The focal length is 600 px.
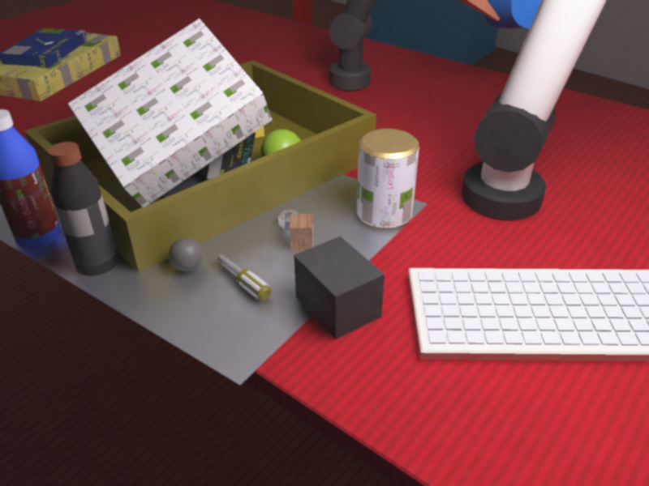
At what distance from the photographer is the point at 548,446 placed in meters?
0.525

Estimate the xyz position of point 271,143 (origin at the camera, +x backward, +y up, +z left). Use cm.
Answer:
(-85.4, 14.1, 7.5)

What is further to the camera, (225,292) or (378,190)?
(378,190)

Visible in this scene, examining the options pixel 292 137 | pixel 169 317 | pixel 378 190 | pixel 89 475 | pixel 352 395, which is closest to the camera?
pixel 352 395

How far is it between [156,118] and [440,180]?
0.404m

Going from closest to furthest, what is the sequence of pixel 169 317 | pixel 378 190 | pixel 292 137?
pixel 169 317 → pixel 378 190 → pixel 292 137

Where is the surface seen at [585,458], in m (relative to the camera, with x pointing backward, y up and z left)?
(-0.516, -0.184, -0.223)

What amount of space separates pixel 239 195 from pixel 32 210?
9.76 inches

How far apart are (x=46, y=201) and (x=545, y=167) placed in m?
0.697

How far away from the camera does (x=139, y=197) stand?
75.8 cm

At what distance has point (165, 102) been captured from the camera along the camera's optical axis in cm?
76.0

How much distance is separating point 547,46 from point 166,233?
48.4 cm

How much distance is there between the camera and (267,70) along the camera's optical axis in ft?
3.355

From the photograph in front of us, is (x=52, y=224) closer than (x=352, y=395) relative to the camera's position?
No

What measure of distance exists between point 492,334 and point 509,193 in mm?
245

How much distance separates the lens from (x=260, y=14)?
1523 millimetres

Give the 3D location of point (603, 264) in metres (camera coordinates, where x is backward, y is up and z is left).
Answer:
(-0.724, -0.026, -0.334)

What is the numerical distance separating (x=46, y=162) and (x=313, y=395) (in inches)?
20.41

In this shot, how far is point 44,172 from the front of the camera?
2.825 ft

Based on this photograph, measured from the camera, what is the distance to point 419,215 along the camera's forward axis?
0.808 metres

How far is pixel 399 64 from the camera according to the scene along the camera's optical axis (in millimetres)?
1247

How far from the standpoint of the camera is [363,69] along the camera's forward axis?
1134 millimetres
